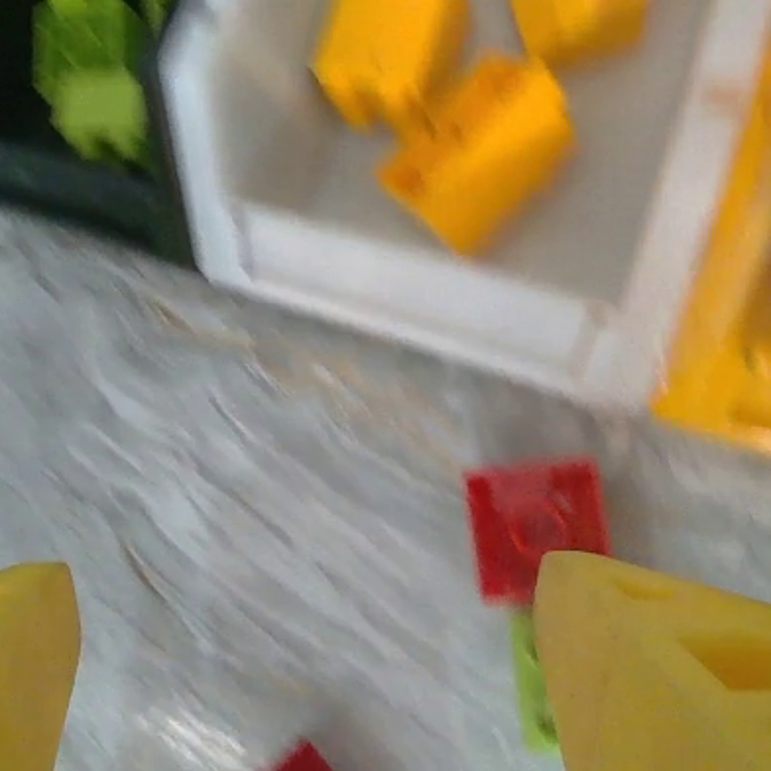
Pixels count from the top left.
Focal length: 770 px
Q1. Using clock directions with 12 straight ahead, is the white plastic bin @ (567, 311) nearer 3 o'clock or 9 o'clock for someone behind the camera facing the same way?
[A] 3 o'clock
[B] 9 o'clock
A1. A

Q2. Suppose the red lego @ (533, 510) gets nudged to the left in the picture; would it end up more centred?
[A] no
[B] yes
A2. B

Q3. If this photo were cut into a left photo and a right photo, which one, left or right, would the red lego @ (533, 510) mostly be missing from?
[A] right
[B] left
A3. B

